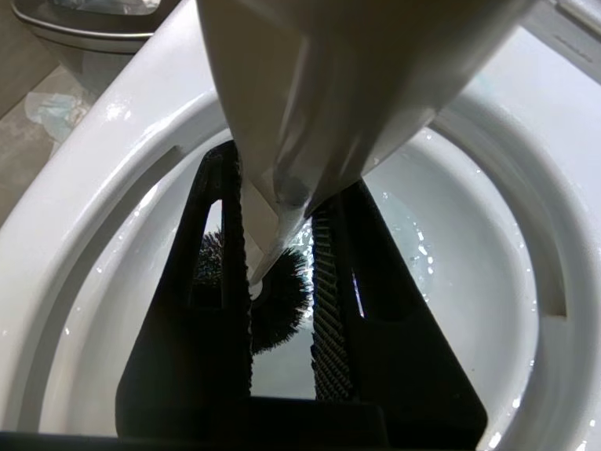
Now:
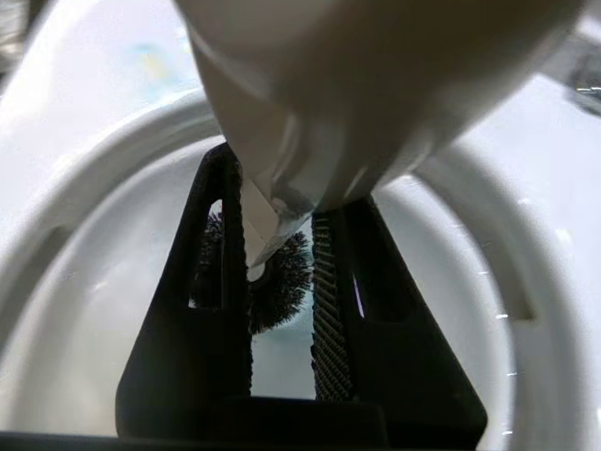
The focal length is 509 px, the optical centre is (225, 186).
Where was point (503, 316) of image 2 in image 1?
[535, 309]
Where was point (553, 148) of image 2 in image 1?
out of view
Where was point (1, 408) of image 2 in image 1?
[99, 280]
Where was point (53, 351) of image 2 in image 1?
[144, 250]
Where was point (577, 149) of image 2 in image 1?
out of view
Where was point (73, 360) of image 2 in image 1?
[156, 263]
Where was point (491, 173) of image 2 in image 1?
[555, 177]
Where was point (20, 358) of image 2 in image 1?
[121, 246]
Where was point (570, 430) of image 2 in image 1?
[572, 405]
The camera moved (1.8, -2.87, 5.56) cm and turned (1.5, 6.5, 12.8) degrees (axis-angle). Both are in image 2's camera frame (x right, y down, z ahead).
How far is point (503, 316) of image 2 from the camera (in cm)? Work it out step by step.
Match in image 1: (535, 309)
Lens distortion: small
Corrected for the turn = (535, 309) rotated by (-1.5, -6.5, -12.8) degrees = (482, 253)
Shift in y = 253 - 316 = -63 px
Pixels from centre = 253 - 186 = 67 px
Depth = (focal length · move down - pixels from centre · move ahead) / shift = (509 · (-2.87) - 67 · 5.56) / (-63) = (-1460.83 - 372.52) / (-63) = -1833.35 / (-63) = 29.1 cm
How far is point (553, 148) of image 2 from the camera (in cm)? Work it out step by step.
Match in image 1: out of view, so can't triangulate
Depth by eye ≈ 24.9 cm
